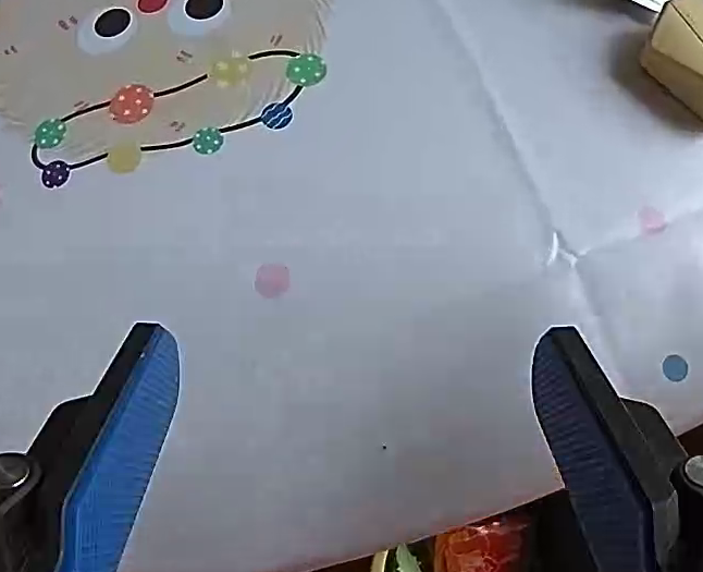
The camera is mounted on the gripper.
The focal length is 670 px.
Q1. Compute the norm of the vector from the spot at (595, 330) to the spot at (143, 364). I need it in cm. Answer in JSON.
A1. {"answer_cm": 19.2}

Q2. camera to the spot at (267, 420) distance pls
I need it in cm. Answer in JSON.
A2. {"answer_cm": 24.1}

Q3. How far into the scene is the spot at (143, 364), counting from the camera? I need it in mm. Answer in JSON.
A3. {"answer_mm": 106}

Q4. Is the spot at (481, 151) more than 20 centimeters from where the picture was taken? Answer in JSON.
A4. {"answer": true}

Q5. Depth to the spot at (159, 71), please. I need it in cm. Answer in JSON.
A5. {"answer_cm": 29.1}

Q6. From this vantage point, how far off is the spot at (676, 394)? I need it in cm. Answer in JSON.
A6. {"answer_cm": 24.0}

